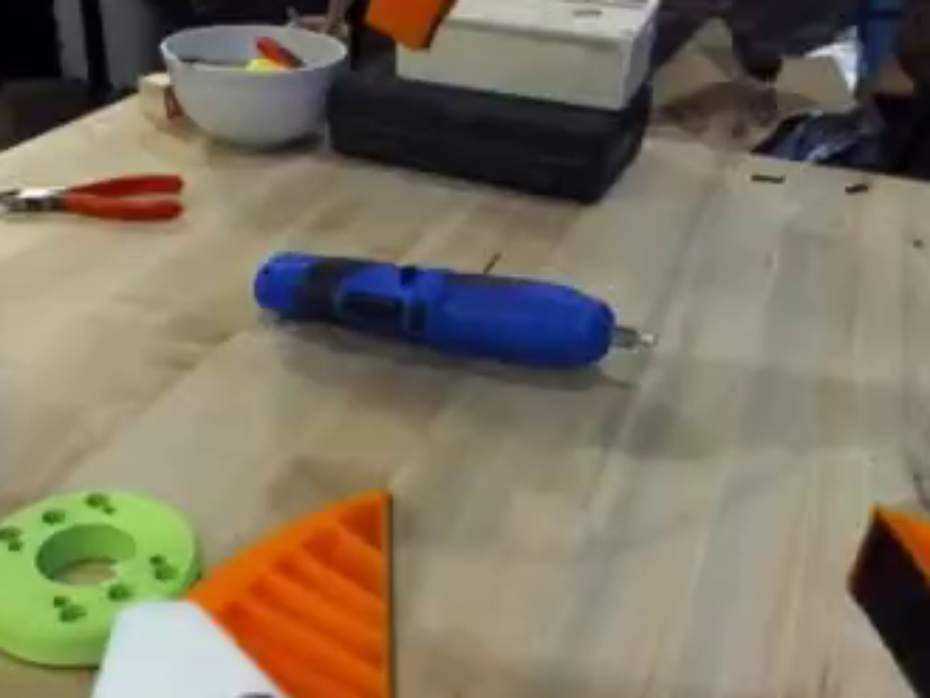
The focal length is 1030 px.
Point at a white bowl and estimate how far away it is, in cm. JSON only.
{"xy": [252, 83], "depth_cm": 79.4}
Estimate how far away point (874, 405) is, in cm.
56.6
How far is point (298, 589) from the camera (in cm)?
16.5
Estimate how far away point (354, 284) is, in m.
0.579
